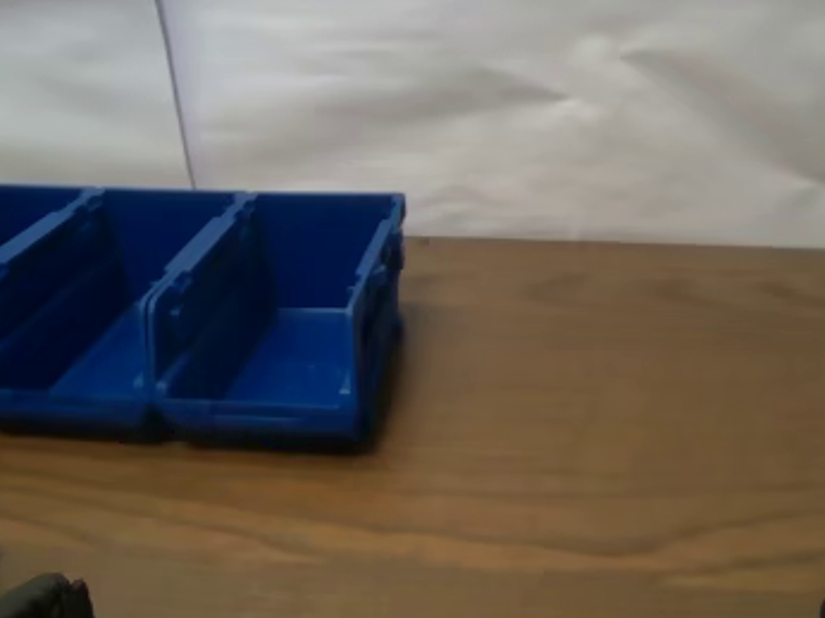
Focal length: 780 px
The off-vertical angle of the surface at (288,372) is 89°.
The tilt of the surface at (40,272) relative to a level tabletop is 88°.
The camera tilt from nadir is 61°.
